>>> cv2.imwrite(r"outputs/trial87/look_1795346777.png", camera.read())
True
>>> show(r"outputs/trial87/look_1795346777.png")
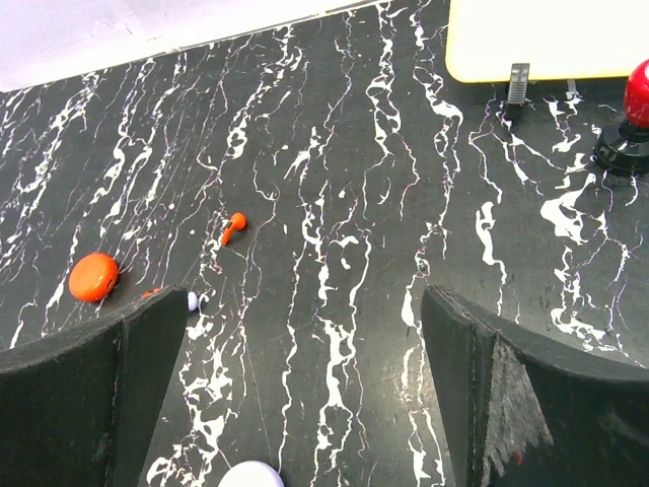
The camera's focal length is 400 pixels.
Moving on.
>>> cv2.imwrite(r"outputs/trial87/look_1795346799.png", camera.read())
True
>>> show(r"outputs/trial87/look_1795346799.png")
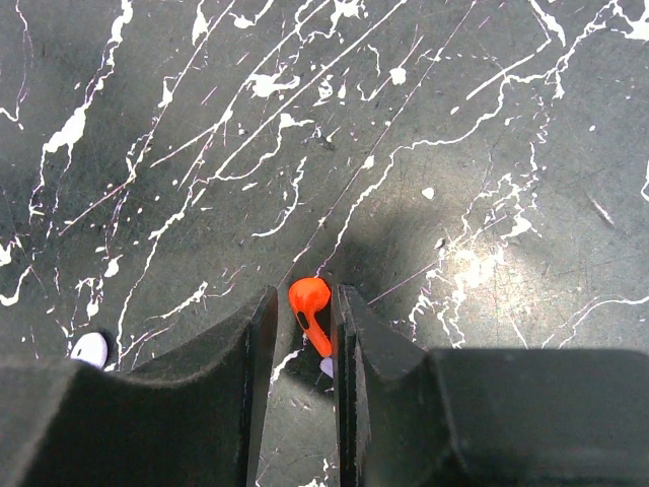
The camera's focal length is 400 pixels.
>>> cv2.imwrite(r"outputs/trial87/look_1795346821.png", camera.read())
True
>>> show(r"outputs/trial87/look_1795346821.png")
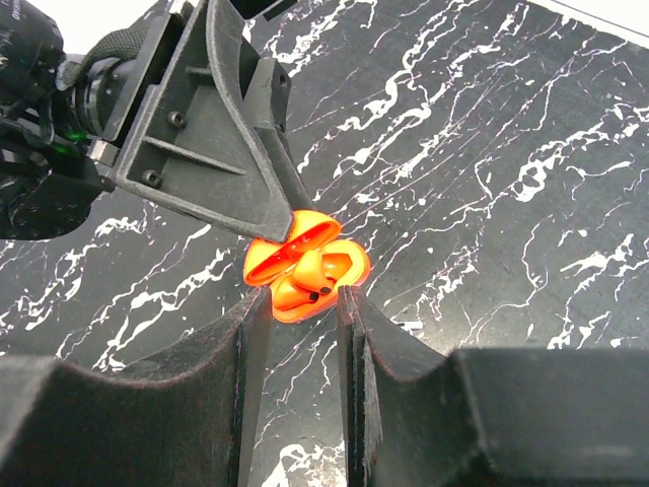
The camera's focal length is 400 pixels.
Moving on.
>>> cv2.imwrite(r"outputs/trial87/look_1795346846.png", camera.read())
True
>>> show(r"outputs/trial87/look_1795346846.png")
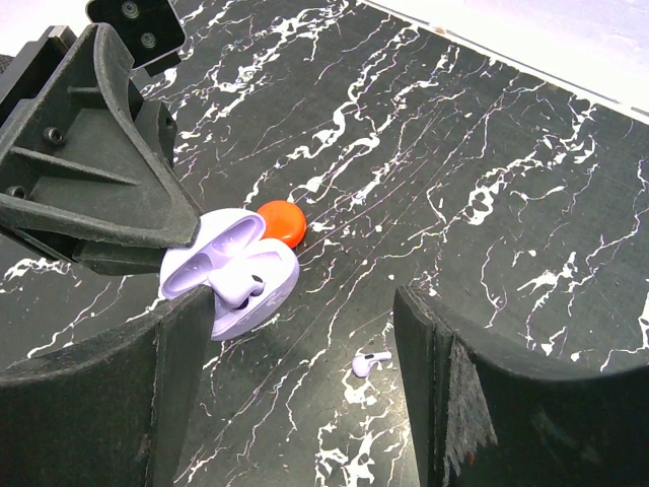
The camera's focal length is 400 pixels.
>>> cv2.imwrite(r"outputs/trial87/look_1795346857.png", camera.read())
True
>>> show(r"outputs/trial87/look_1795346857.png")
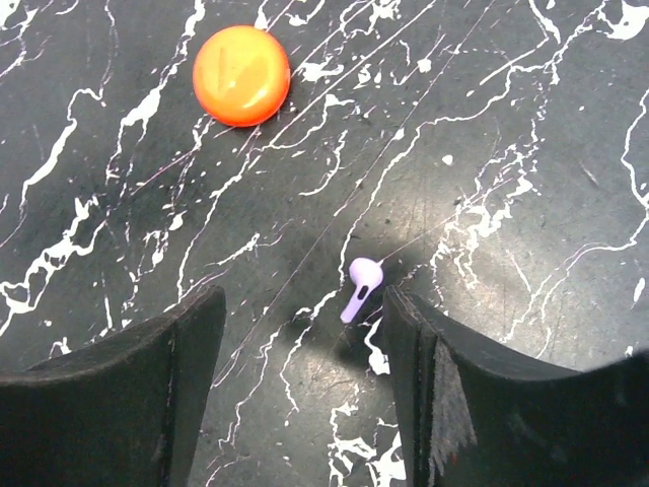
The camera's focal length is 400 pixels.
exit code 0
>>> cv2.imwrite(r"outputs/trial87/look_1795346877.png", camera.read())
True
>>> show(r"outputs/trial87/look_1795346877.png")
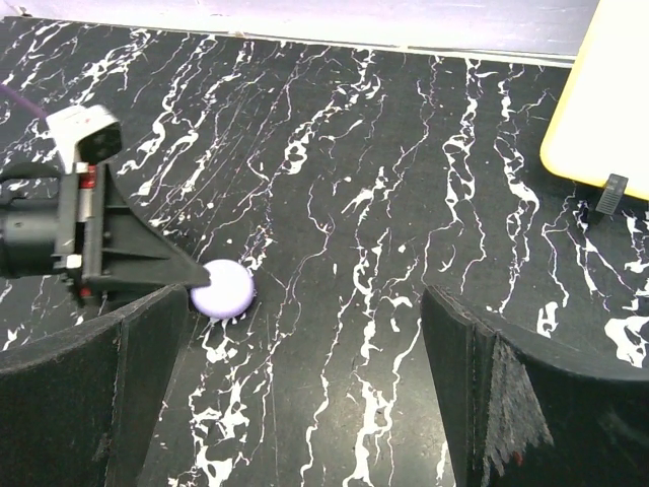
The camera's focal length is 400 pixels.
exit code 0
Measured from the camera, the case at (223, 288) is 31 cm away.
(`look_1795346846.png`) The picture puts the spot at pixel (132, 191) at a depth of 16 cm.
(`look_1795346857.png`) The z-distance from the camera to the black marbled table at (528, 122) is 19 cm.
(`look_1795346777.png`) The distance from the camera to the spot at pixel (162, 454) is 31 cm.
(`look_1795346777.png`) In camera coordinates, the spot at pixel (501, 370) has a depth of 8 cm.
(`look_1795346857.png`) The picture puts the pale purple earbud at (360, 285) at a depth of 20 cm.
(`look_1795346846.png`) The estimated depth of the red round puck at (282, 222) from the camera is 36 cm.
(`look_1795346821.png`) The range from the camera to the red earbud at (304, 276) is 16 cm.
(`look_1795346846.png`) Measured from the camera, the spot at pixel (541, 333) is 32 cm away.
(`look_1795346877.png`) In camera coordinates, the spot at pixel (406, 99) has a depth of 43 cm.
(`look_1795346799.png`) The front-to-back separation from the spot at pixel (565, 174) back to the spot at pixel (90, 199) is 4 cm.
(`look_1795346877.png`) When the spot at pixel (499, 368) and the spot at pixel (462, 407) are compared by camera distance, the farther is the spot at pixel (462, 407).
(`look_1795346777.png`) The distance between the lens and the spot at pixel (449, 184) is 33 cm.
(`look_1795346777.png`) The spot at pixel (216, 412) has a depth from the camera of 31 cm.
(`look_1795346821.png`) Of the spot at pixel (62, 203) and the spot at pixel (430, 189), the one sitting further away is the spot at pixel (430, 189).
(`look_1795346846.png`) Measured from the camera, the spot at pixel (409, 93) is 44 cm away.
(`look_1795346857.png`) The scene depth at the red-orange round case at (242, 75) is 19 cm.
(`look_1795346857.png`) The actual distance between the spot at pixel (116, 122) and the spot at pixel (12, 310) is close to 13 cm.
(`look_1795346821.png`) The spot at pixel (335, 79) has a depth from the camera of 45 cm.
